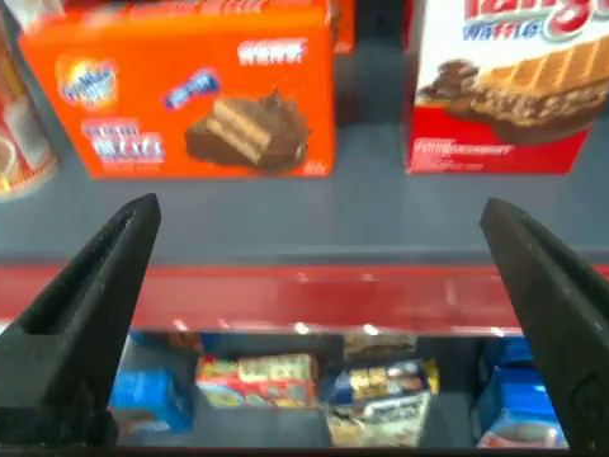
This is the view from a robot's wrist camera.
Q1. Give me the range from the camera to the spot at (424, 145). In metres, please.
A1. Around 0.247 m.

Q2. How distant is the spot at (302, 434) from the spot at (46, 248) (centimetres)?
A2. Roughly 42.1 cm.

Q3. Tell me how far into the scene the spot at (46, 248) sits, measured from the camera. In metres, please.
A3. I'd estimate 0.240 m.

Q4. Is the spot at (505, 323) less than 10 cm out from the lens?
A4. No

